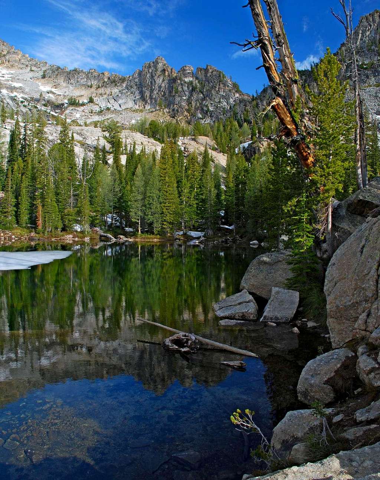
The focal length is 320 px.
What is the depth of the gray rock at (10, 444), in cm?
692.2
